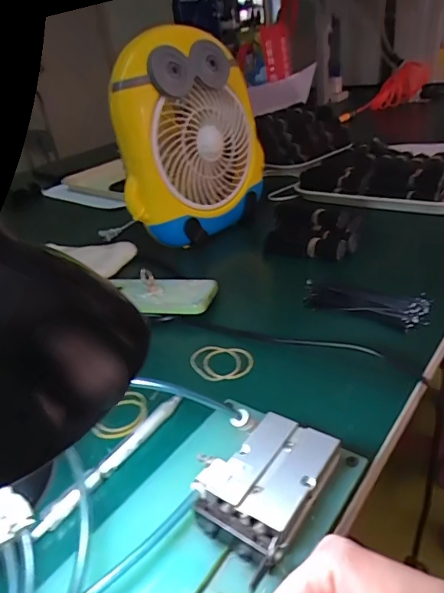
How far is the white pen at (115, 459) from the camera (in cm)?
33.5
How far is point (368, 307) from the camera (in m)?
0.466
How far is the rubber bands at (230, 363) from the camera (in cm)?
42.8
